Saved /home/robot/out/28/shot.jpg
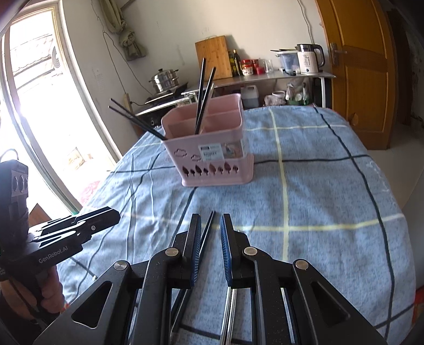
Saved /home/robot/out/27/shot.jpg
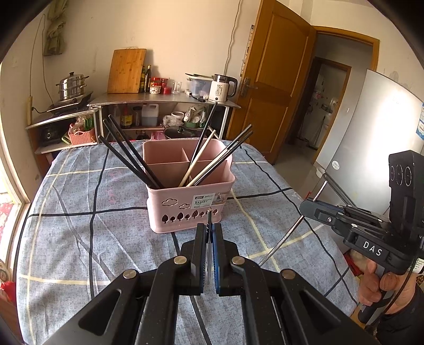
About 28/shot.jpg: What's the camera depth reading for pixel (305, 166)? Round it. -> Approximately 0.29 m
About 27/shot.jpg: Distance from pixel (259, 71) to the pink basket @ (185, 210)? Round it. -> Approximately 1.45 m
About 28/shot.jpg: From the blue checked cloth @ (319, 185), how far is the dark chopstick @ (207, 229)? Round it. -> Approximately 0.20 m
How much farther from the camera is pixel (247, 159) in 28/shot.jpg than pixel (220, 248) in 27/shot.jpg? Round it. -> 0.21 m
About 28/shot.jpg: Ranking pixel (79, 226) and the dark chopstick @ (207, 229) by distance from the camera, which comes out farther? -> The dark chopstick @ (207, 229)
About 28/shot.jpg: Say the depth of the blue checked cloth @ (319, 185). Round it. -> Approximately 0.24 m
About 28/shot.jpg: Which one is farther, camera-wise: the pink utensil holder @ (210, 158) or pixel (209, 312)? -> The pink utensil holder @ (210, 158)
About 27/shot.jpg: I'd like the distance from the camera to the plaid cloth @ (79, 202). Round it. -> Approximately 0.28 m
